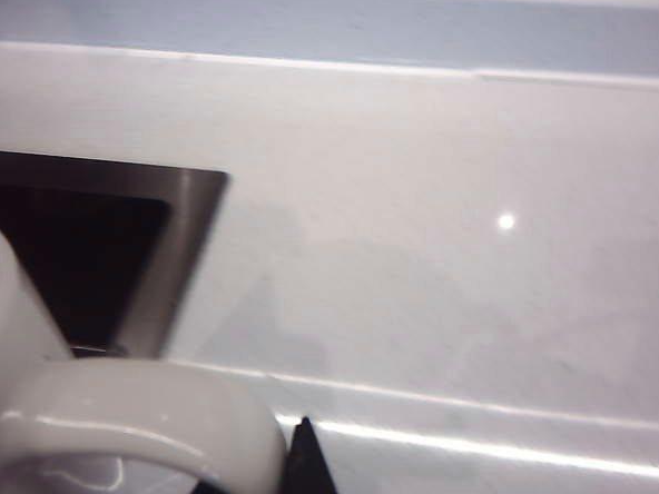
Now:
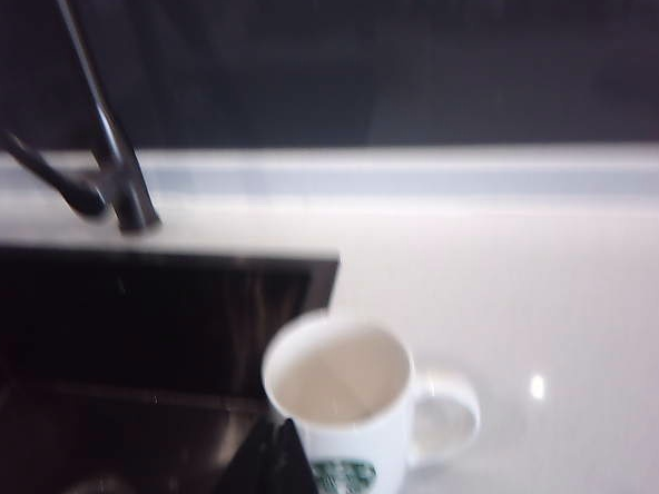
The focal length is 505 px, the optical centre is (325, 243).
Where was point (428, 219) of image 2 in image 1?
[395, 92]
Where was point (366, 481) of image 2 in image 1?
out of view
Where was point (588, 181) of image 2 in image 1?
out of view
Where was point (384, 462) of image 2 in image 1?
out of view
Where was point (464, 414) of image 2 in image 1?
out of view
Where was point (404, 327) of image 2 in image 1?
[329, 342]
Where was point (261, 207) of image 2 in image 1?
[108, 57]
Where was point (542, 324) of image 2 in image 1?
[589, 343]
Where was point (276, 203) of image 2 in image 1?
[132, 50]
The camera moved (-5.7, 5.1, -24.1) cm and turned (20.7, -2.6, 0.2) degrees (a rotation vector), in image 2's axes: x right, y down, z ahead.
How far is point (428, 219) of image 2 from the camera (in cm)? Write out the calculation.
Same point in image 1: (395, 92)
Lens distortion: small
With the camera's turn undone = (395, 92) rotated by (-20.7, 2.6, -0.2) degrees = (415, 278)
Disparity in y = 278 - 219 = 59 px
Pixels from centre = 278 - 243 = 35 px
Depth = (focal length * move down - pixels from centre * move ahead) / disparity = (505 * 5.1 - 35 * (-24.1)) / 59 = (2575.5 - (-843.5)) / 59 = 3419 / 59 = 57.9 cm
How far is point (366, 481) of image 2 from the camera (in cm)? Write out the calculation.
Same point in image 1: out of view, so can't triangulate
Depth by eye: about 28.6 cm
